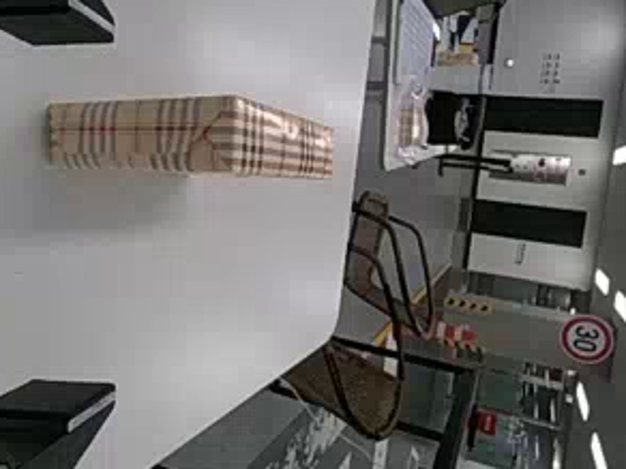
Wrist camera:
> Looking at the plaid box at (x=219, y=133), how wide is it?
2.9cm
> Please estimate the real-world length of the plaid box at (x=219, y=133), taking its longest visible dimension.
13.7cm
